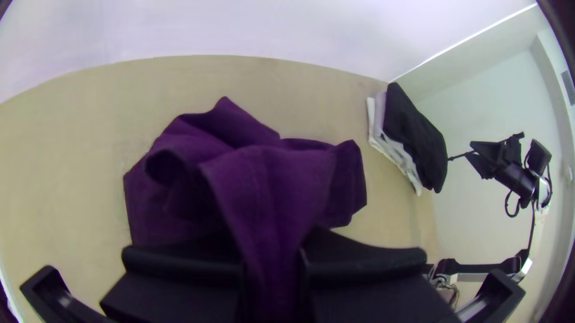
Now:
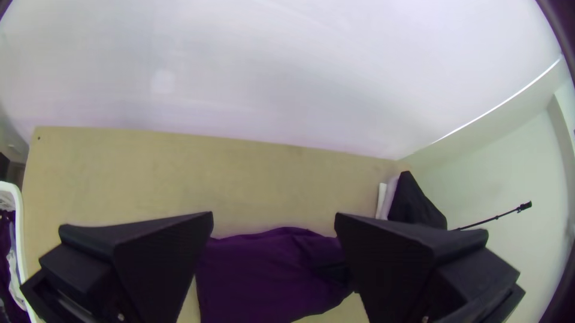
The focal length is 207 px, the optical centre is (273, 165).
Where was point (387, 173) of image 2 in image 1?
[373, 89]
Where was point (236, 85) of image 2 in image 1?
[193, 8]
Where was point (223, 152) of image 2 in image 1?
[185, 70]
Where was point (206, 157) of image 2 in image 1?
[166, 78]
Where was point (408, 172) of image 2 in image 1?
[395, 84]
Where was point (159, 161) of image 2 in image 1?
[114, 94]
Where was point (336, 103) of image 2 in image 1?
[306, 18]
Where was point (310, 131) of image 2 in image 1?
[282, 54]
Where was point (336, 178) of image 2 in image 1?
[319, 90]
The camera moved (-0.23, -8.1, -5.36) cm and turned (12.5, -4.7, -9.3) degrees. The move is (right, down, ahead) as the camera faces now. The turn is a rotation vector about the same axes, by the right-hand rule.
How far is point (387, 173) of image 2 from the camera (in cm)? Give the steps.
Match in image 1: (373, 89)
Lens distortion: too large to triangulate
Depth by eye ≈ 62.0 cm
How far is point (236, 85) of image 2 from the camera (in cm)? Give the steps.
Match in image 1: (193, 8)
Lens distortion: too large to triangulate
Depth by eye ≈ 42.7 cm
